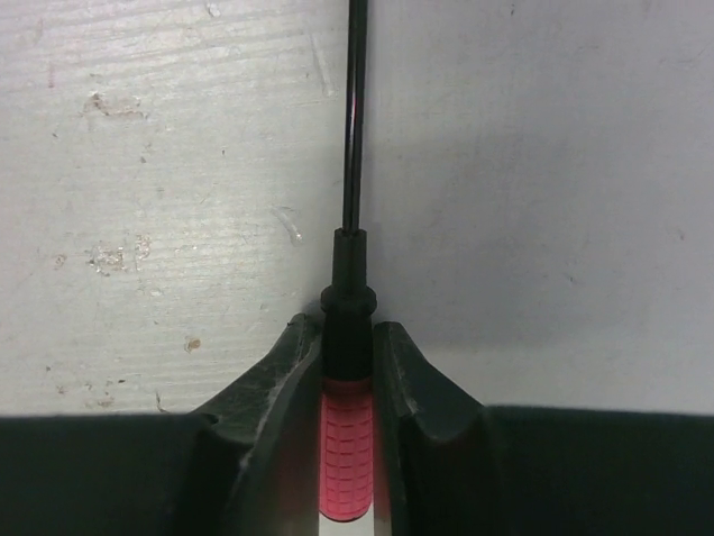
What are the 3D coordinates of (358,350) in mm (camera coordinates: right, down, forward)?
(1, 23, 136)

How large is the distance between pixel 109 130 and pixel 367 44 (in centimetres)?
7.0

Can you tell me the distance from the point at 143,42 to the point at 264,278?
0.068 m

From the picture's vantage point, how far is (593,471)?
1.21 inches

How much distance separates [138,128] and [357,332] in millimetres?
79

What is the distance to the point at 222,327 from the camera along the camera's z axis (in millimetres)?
151

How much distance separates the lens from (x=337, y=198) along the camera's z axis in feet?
0.439

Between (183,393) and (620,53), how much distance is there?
0.529ft

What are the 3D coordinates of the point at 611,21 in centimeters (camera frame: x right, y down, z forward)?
(6.1, -5.9, 11.6)

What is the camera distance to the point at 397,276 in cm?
14.5

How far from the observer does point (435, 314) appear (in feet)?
0.493

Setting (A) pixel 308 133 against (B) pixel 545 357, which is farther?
(B) pixel 545 357

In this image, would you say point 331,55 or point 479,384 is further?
point 479,384

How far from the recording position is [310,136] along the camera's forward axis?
127 millimetres

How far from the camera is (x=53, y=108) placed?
0.403 ft

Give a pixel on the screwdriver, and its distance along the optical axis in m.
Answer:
(347, 437), 0.142 m

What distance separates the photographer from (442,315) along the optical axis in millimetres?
150
